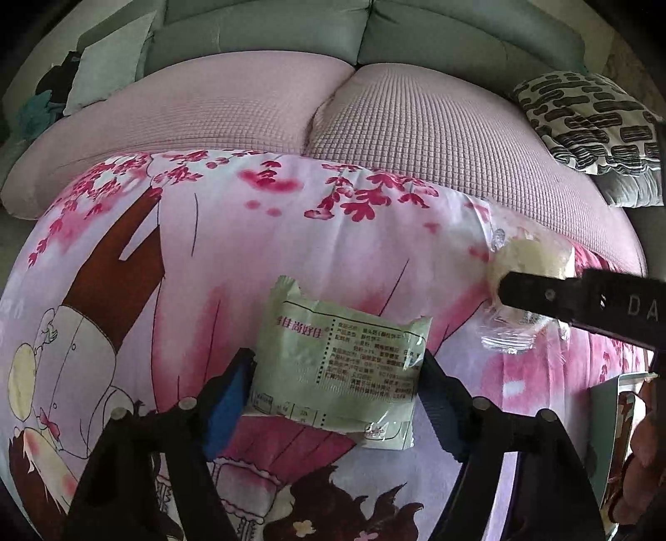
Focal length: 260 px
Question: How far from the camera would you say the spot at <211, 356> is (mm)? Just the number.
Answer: 108

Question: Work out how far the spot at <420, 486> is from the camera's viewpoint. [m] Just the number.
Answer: 0.088

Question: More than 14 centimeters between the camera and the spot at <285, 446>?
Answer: no

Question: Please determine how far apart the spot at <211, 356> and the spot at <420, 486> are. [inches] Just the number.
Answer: 4.6

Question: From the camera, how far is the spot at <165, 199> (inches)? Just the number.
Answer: 6.0

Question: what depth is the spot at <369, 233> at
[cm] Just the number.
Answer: 15.3

